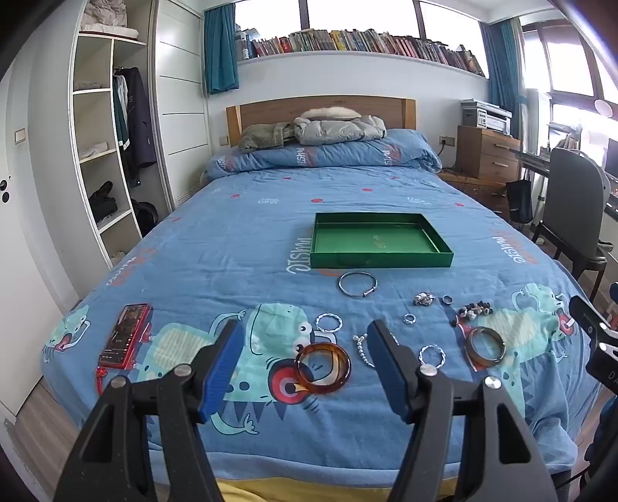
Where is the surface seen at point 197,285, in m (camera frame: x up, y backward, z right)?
(-0.052, -0.454, -0.225)

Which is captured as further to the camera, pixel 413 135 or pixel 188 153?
pixel 188 153

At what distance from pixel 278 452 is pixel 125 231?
1.500 m

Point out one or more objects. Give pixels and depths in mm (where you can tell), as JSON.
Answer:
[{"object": "wardrobe", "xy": [104, 154]}, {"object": "red phone", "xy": [124, 335], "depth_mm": 343}, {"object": "green tray", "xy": [381, 260], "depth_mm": 445}, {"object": "amber bangle", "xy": [323, 368]}, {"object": "brown bangle", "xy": [485, 349]}, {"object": "silver bangle", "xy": [357, 284]}]

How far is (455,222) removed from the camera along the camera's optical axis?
0.632 m

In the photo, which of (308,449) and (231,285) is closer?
(308,449)

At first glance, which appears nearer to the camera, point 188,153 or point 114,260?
point 114,260

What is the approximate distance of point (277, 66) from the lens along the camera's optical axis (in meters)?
1.467

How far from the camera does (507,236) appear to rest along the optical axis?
542mm

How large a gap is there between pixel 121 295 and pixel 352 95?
194.9 cm

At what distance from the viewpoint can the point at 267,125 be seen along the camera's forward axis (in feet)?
4.664

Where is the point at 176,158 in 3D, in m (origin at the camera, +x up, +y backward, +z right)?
(0.719, -1.388, -0.913)

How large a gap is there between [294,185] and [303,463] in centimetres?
101.8

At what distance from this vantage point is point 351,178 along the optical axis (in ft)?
3.549

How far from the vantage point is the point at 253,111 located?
1.652 m

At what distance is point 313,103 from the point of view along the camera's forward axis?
1.595m

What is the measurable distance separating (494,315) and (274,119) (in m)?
1.942

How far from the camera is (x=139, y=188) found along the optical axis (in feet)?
4.367
